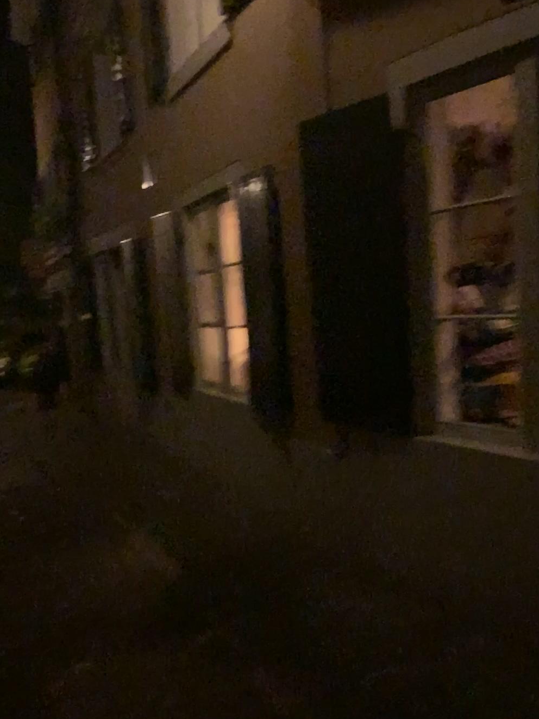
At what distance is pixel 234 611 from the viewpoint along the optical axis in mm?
4142

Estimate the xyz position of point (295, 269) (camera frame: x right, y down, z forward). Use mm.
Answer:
(144, -486, 4723)

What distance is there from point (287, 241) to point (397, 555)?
1807 mm

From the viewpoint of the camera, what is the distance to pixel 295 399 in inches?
193

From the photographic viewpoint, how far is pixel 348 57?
4.11 m

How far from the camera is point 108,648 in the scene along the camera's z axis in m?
3.86

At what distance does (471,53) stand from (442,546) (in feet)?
6.74

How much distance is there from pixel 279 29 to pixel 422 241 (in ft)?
5.51

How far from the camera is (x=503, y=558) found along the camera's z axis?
136 inches

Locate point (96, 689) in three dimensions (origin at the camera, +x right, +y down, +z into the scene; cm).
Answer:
(-69, 132, 346)

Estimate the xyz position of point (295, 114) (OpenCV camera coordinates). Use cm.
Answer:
(14, -129, 463)

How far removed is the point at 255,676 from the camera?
134 inches

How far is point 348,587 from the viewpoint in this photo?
4.25 metres

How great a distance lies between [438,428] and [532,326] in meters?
0.80

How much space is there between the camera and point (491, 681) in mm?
3126

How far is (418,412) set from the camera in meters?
3.99
